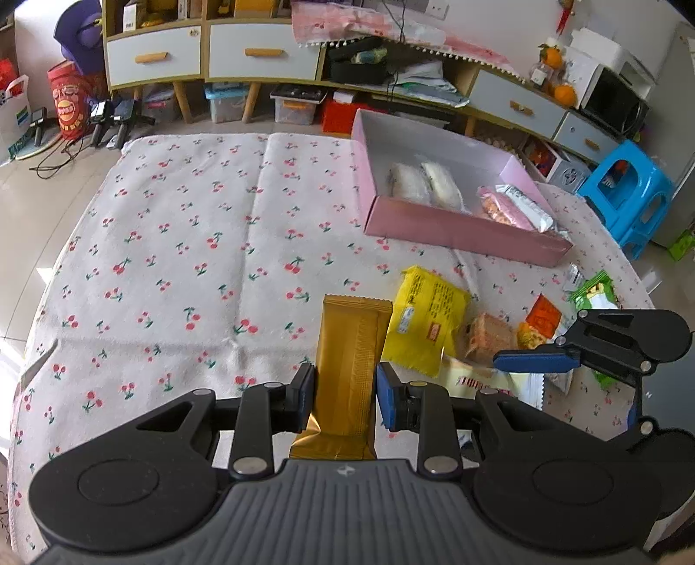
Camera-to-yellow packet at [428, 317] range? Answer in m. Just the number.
0.227
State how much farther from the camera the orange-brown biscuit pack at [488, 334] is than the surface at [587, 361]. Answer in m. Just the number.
0.075
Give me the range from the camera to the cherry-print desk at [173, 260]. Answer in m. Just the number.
0.241
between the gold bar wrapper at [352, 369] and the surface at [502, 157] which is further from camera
surface at [502, 157]
